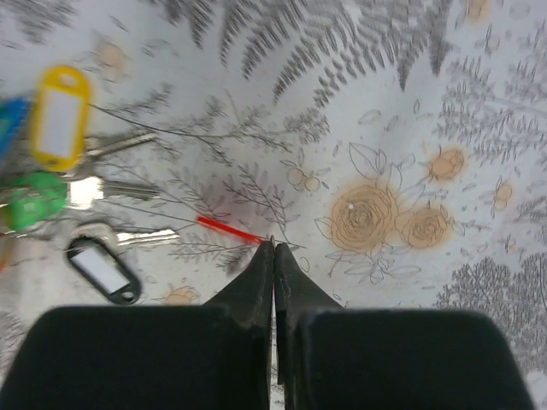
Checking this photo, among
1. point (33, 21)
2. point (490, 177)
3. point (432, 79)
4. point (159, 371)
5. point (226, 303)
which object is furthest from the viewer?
point (490, 177)

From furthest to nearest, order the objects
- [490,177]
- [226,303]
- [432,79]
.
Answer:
1. [490,177]
2. [432,79]
3. [226,303]

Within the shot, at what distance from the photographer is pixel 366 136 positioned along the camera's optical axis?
0.178 m

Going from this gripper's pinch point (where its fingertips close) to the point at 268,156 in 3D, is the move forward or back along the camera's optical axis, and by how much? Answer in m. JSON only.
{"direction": "forward", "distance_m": 0.026}

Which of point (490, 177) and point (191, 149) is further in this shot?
point (490, 177)

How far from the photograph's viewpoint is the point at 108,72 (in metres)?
0.153

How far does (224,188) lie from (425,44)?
0.125 meters

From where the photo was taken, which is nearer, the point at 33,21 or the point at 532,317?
the point at 33,21

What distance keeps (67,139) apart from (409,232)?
192mm

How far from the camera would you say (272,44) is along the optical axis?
157 millimetres

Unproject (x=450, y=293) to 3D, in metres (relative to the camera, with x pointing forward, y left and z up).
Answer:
(0.221, -0.116, -0.056)

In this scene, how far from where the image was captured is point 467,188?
0.644 feet

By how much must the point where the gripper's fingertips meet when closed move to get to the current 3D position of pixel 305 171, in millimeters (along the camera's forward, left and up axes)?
(31, -16, 39)

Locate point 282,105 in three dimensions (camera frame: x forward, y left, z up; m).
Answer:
(0.167, -0.003, 0.052)

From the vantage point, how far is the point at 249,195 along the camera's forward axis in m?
0.181

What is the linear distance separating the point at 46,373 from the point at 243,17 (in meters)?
0.159

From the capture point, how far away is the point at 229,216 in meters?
0.184

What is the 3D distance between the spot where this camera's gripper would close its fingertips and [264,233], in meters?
0.041

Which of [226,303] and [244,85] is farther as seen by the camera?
[244,85]

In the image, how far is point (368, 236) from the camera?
199 millimetres

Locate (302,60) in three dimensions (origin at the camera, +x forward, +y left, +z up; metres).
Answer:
(0.161, -0.013, 0.072)

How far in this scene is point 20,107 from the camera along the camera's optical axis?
0.147 m

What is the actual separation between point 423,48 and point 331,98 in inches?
2.07

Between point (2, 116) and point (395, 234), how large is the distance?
0.677 ft

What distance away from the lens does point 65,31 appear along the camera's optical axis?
0.145 metres

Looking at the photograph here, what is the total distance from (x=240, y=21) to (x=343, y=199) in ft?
0.340

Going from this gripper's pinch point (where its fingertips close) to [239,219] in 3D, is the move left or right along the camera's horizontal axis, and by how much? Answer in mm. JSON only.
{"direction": "left", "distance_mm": 20}
